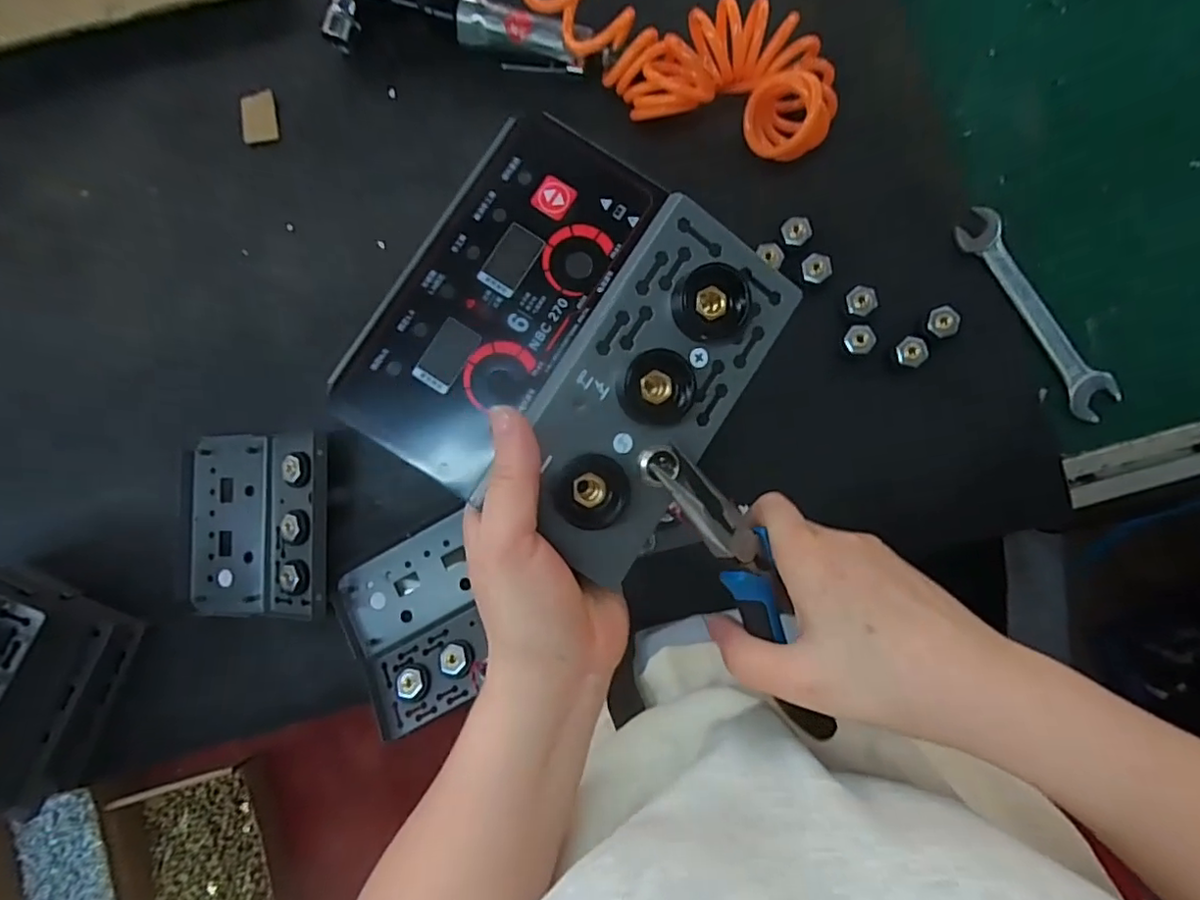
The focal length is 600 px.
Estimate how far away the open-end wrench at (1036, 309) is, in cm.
49.2
